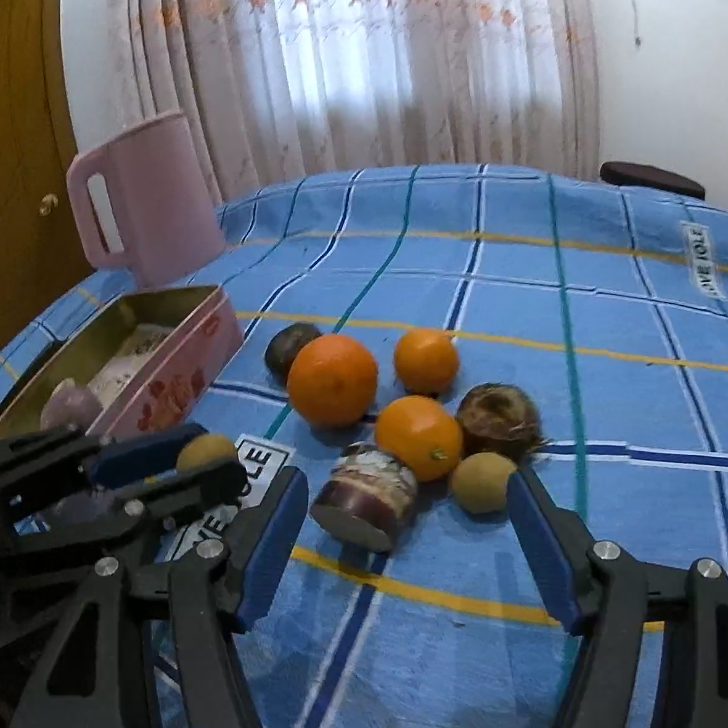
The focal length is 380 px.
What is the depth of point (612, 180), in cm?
152.6
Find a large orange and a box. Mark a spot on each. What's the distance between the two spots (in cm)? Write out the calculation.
Large orange: pixel (333, 374), depth ~ 16.8 cm
Box: pixel (155, 399), depth ~ 18.6 cm
Difference in the image plane ~ 11.4 cm
Depth difference = 18.6 - 16.8 = 1.8 cm
Distance = sqrt(difference in the image plane**2 + depth difference**2) = sqrt(11.4**2 + 1.8**2) = 11.5 cm
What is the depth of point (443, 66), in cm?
106.3
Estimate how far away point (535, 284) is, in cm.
27.9
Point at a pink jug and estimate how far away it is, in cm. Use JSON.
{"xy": [166, 218], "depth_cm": 36.4}
